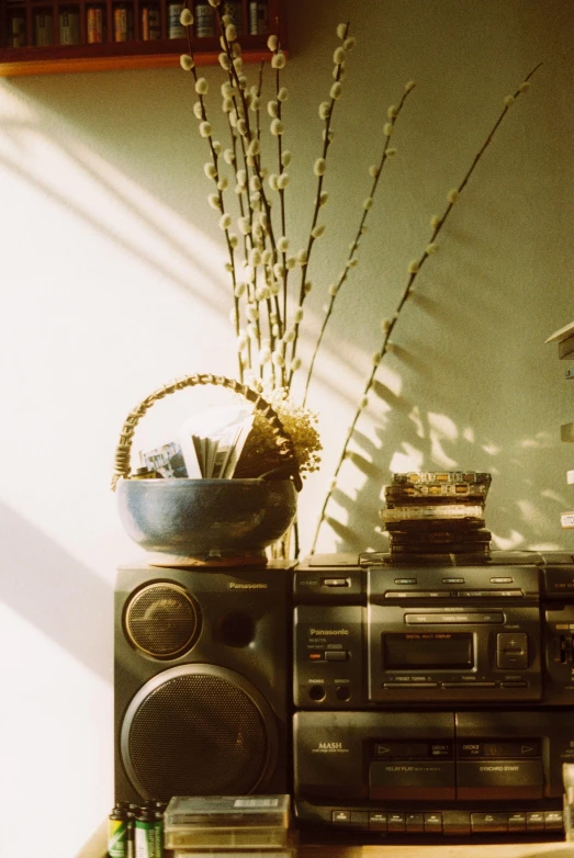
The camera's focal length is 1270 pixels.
[INFO] camera range to the woven basket handle: 4.2ft.
[INFO] camera range to the stack of cassette tape near <437, 517>: 4.4ft.
[INFO] camera range to the round speaker near <198, 734>: 4.0ft.
[INFO] camera range to the point at <125, 17>: 5.2ft.
[INFO] camera range to the pussy willow branch near <409, 290>: 5.0ft.
[INFO] camera range to the point at <56, 607>: 5.2ft.
[INFO] measured depth of the point at <522, 145>: 5.1ft.
[INFO] the point at <401, 580> z-depth: 4.1ft.
